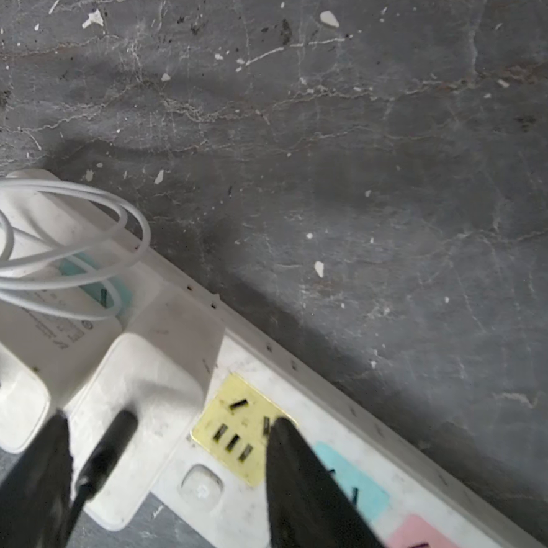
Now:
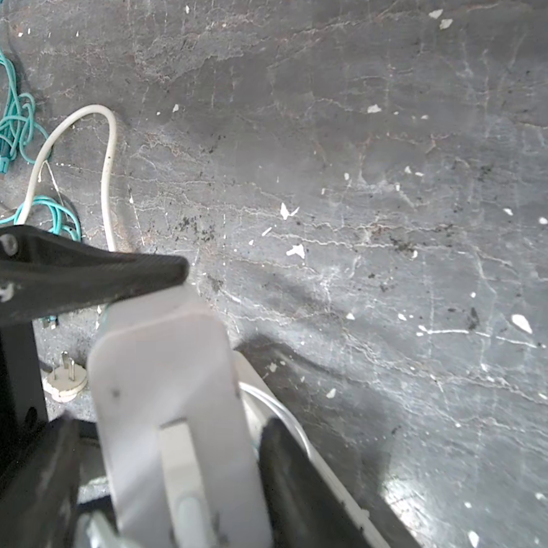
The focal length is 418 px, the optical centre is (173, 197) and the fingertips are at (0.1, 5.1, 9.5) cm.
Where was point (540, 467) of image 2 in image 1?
[364, 163]
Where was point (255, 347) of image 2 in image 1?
[64, 159]
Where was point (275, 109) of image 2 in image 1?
out of view
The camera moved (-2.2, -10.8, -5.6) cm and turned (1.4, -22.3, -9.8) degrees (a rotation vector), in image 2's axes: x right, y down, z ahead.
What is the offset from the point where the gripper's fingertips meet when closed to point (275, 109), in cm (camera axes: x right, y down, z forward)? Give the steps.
Match in image 1: out of view, so can't triangulate
Estimated depth: about 27.2 cm
Right of the camera: about 6.6 cm
Down from the camera: about -5.4 cm
From the fingertips = (right, down, depth) - fingertips = (6.6, -5.4, 27.2) - (0.1, 5.1, 9.5) = (6.5, -10.5, 17.7) cm
Would closing now pinch that exact spot? no
